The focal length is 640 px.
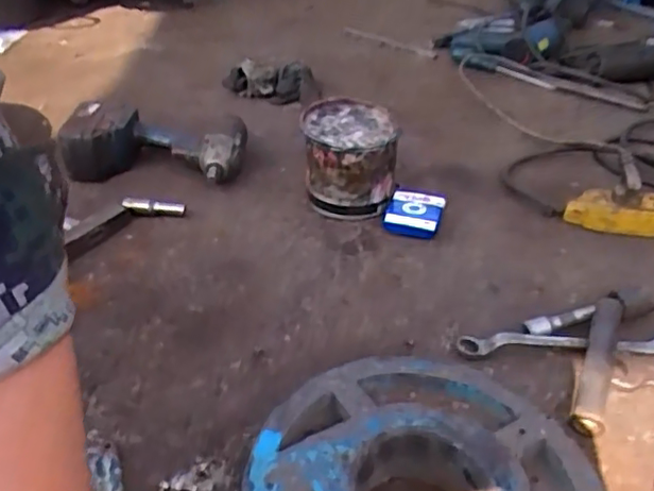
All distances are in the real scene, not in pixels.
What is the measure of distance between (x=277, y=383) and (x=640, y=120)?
2.406 ft

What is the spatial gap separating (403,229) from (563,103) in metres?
0.490

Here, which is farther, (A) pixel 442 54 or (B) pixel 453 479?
(A) pixel 442 54

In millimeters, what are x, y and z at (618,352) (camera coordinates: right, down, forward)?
(275, 101, 606)

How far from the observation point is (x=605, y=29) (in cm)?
131.0

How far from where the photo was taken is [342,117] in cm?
81.5

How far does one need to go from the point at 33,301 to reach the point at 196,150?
0.653 m

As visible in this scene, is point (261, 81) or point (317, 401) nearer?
point (317, 401)

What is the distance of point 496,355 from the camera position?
0.621 metres

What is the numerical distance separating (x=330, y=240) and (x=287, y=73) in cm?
51.3

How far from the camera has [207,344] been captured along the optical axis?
0.636 meters

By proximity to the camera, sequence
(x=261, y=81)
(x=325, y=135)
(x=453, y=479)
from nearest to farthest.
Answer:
(x=453, y=479) < (x=325, y=135) < (x=261, y=81)

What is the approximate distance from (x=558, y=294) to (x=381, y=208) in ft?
0.773

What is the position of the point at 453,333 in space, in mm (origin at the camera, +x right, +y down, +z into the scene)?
(128, 88, 645)

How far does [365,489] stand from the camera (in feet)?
1.641

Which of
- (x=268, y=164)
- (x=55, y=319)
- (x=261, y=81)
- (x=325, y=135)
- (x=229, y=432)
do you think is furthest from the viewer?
(x=261, y=81)

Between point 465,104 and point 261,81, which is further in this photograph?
point 261,81

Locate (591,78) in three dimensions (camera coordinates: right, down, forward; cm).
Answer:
(45.3, -28.6, 109.8)

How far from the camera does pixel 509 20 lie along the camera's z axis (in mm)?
1205

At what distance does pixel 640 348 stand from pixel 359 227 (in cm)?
33.9

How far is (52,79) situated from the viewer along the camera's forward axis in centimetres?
125.5

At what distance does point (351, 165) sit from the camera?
76.7cm

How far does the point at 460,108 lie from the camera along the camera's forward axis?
3.348 feet
